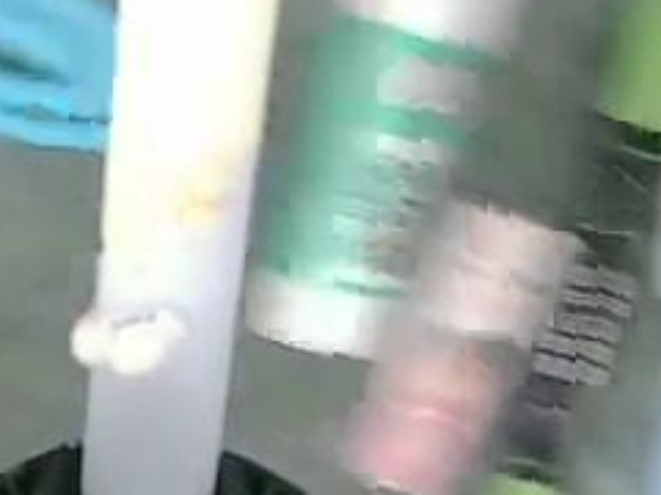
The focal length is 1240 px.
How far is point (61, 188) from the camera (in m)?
0.234
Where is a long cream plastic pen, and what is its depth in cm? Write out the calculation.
Location: (194, 48)
Edge pixels: (101, 254), (243, 270)
Span in pixels = √((243 − 101)² + (270 − 254)²) = 143 px
Physical span ≈ 1.3 cm
Depth = focal length × physical span ÷ span in pixels = 1240 × 1.3 ÷ 143 = 11.3 cm
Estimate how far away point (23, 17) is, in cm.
22.0
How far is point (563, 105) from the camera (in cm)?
23.8
